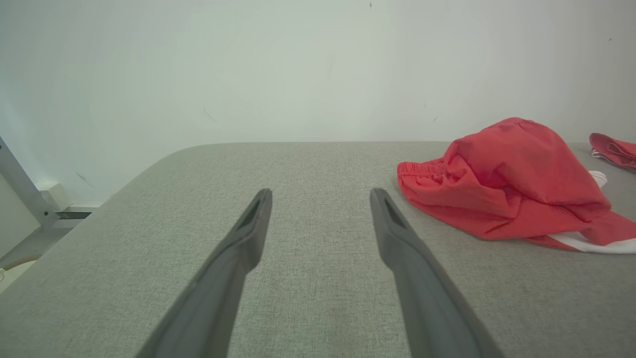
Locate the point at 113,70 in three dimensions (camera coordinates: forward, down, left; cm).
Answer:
(56.9, -29.0, 49.8)

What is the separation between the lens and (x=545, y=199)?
231 millimetres

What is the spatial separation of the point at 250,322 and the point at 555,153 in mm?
328

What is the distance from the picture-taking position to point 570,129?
0.60 metres

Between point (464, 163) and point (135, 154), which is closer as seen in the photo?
point (464, 163)

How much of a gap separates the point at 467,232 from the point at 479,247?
1.9 cm

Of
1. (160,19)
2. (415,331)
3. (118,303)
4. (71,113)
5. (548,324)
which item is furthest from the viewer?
(71,113)

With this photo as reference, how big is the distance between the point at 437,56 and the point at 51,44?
912mm

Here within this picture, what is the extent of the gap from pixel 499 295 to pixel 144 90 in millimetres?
780

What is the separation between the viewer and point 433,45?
524 millimetres

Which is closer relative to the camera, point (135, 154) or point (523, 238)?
point (523, 238)

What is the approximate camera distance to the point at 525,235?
222mm

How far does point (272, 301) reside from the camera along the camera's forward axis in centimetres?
19.9

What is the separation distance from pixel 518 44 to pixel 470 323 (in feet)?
2.34

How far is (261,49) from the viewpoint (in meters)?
0.54

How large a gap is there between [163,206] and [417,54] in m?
0.58

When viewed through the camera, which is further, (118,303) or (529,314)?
(118,303)

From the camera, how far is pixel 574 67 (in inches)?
20.95

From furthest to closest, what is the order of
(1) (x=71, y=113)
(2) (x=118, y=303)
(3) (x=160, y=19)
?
(1) (x=71, y=113)
(3) (x=160, y=19)
(2) (x=118, y=303)

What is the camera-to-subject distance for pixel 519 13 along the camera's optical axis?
1.596 feet

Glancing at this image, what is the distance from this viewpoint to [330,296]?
0.20m

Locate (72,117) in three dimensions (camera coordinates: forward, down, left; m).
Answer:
(0.626, -0.197, 0.663)

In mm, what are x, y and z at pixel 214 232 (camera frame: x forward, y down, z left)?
(261, 47, 110)
